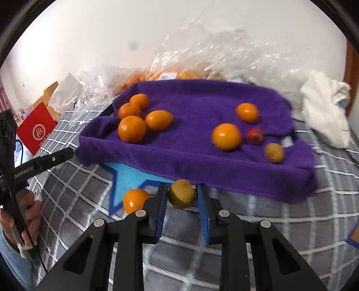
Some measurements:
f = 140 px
The additional distance from the camera to pixel <265, 67>, beyond the yellowish-green fruit seen at <182, 193>, is 153 millimetres.
The additional distance from the camera to pixel <258, 107>, beyond the orange seen at <134, 200>, is 109 millimetres.
The additional distance from the camera to pixel <78, 130>, beyond pixel <140, 125>, is 81 millimetres.
The additional distance from the camera to pixel <104, 155>, beyond pixel <265, 196>, is 52 millimetres.
